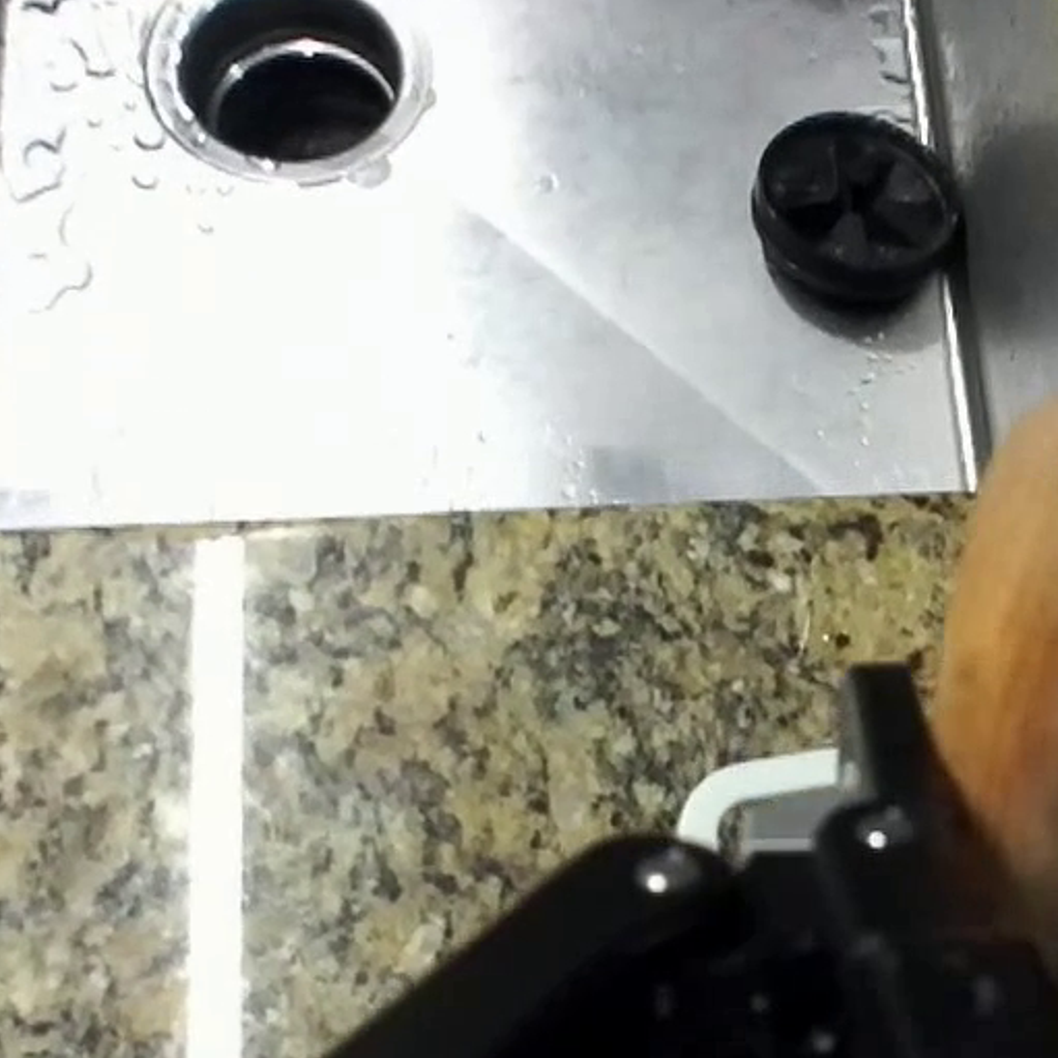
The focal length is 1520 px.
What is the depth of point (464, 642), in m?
0.410
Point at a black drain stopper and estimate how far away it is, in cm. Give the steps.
Location: (860, 220)
Edges: (752, 209), (959, 209)
Size in pixels = 959 − 752 = 207 px
Actual size ≈ 8.7 cm
Distance = focal length × actual size ÷ size in pixels = 1520 × 8.7 ÷ 207 = 63.9 cm
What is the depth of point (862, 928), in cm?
11.5
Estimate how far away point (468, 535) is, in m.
0.419
